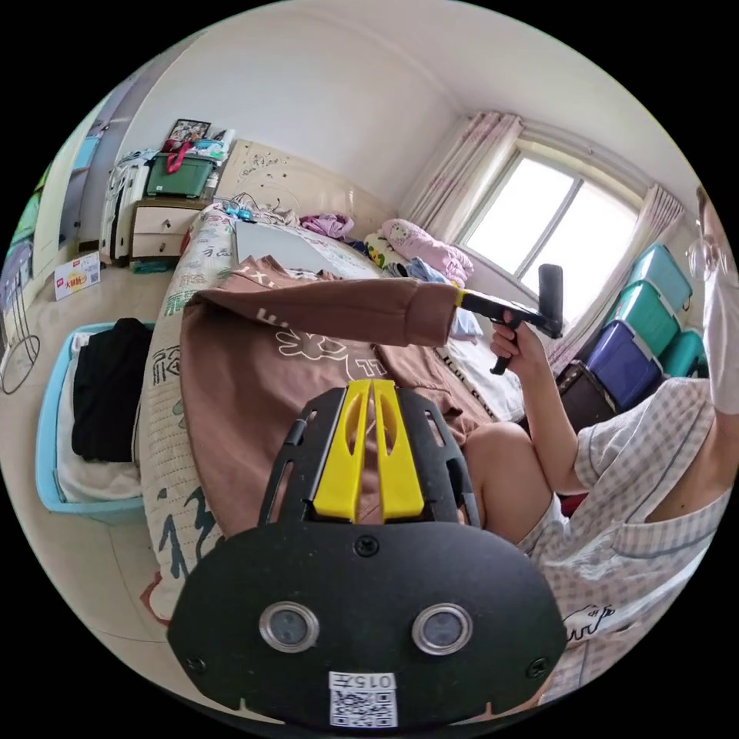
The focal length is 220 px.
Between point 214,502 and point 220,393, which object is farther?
point 220,393

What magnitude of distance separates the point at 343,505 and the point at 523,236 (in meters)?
2.825

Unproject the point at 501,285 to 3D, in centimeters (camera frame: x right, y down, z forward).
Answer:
(130.9, -91.7, 183.5)

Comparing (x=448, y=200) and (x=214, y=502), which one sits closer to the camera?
(x=214, y=502)

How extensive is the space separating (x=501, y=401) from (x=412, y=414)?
30.26 inches

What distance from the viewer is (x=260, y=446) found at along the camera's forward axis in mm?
229

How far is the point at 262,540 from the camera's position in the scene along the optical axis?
0.143 ft

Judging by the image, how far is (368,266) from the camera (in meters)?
1.536

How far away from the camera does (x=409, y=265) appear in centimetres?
95.4

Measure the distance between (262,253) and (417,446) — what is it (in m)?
0.969

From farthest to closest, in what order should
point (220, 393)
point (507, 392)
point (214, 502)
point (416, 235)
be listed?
point (416, 235) > point (507, 392) > point (220, 393) > point (214, 502)

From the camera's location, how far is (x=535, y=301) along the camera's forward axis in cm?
162.3

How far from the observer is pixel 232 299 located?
0.304 metres

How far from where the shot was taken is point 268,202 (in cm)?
153.5

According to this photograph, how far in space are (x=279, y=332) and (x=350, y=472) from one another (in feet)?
1.307

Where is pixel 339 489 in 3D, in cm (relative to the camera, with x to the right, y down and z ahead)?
(-1.1, 3.7, 6.6)

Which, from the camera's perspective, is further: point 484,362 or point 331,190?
point 331,190

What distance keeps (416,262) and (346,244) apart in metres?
1.414

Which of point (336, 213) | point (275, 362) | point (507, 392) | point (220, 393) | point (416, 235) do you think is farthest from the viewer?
point (336, 213)

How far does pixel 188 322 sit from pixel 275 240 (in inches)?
37.58

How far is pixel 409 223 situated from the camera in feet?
5.864

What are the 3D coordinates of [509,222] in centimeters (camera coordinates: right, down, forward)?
(158.1, -175.9, 178.3)

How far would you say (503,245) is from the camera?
1.904 m
